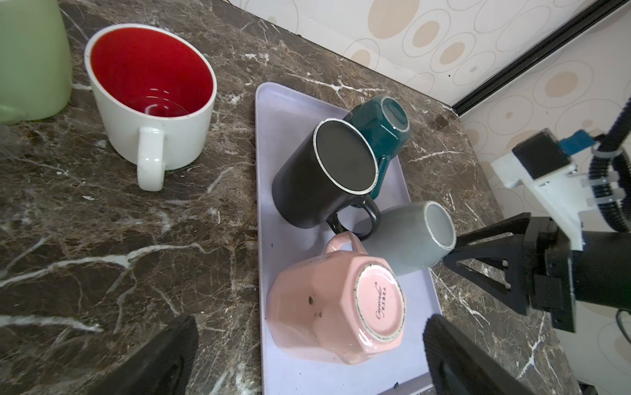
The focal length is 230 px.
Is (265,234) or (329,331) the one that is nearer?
(329,331)

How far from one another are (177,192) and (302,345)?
175 millimetres

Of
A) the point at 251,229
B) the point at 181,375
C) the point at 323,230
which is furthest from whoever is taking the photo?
the point at 323,230

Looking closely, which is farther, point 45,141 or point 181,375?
point 45,141

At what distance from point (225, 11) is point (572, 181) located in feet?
1.517

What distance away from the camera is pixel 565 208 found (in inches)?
7.63

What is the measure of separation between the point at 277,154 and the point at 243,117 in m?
0.062

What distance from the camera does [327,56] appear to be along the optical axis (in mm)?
460

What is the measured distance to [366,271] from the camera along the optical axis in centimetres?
16.5

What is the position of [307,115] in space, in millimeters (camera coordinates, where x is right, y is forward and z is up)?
(-14, 362, 120)

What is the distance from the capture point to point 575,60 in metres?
0.574

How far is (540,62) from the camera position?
62.2 cm

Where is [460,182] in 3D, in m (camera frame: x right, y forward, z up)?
(0.345, 0.562, 0.033)

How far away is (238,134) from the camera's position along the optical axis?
0.286 meters

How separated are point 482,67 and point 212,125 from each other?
2.439 feet

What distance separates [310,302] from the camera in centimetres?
16.8

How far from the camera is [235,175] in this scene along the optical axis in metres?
0.264

